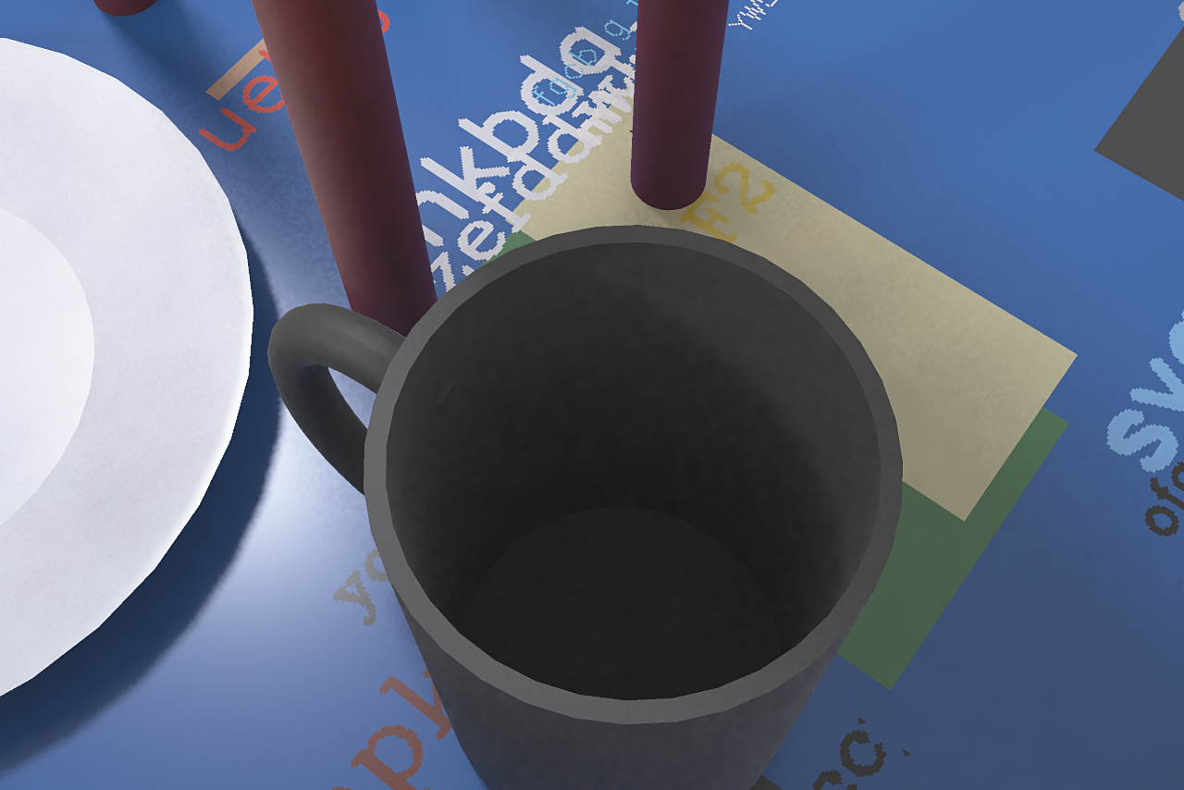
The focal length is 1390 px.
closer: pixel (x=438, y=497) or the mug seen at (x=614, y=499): pixel (x=438, y=497)
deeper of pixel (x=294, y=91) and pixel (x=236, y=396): pixel (x=236, y=396)
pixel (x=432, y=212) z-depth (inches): 13.4
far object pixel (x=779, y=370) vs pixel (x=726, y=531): pixel (x=726, y=531)
